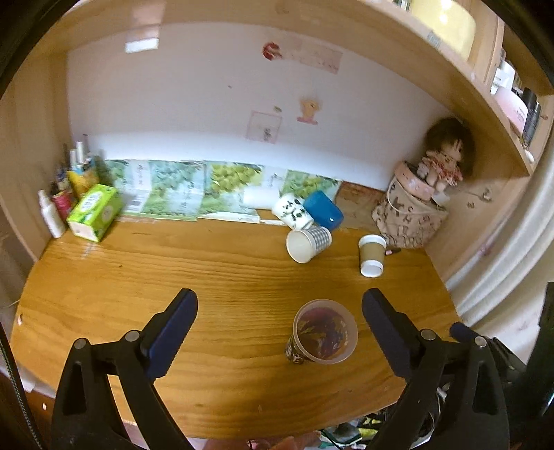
**Looking at this photo, what's the depth of the point at x=237, y=401? I need it in millimeters.**
237 mm

**Ranking the point at x=175, y=102 and the point at x=340, y=316 by distance from the camera, which comes out farther?**
The point at x=175, y=102

**Give a pixel on the wooden desk, and its distance along the optical axis in millimeters.**
x=208, y=277, 381 mm

